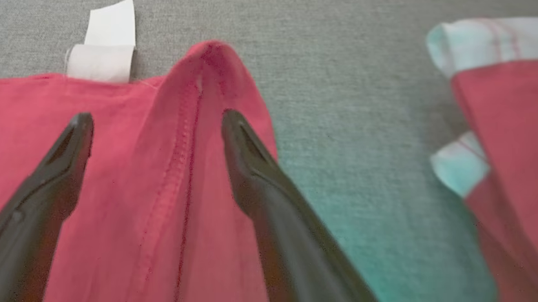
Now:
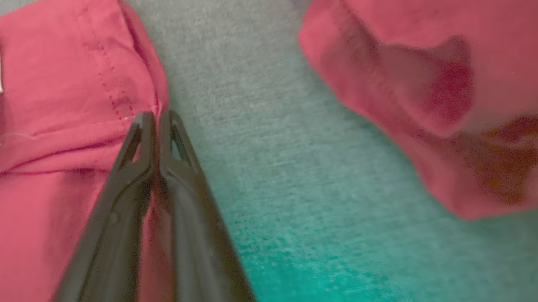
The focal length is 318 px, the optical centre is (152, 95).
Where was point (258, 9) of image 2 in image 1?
[419, 270]
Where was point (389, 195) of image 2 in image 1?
out of view
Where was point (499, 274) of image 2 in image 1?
out of view
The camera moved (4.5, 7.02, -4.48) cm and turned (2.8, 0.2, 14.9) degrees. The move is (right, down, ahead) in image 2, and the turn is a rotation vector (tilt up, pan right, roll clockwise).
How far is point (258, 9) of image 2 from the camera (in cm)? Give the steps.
Match in image 1: (419, 270)
Lens distortion: too large to triangulate
Estimated depth ≈ 13.3 cm
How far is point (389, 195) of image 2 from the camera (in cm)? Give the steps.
Match in image 1: out of view, so can't triangulate
Estimated depth ≈ 8.8 cm
